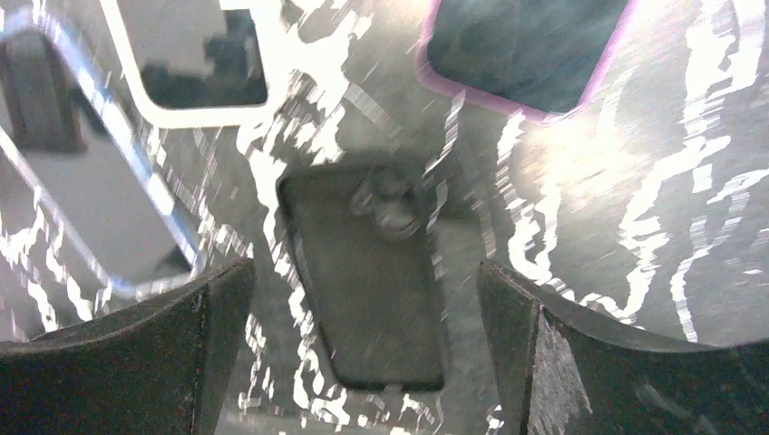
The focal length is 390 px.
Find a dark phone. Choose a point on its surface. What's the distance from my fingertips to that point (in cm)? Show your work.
Where the fingertips would meet: pixel (364, 268), depth ≈ 14.9 cm
Dark phone: pixel (354, 207), depth ≈ 20.5 cm
Ahead = object depth - fingertip depth = 20.5 - 14.9 = 5.6 cm
Right of the fingertips ≈ -0.8 cm
Down from the fingertips ≈ -2.5 cm
Straight-line distance = sqrt(ahead^2 + right^2 + down^2) = sqrt(5.6^2 + (-0.8)^2 + (-2.5)^2) = 6.2 cm
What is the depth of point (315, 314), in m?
0.241
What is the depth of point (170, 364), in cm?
9.0
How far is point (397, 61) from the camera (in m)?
0.171
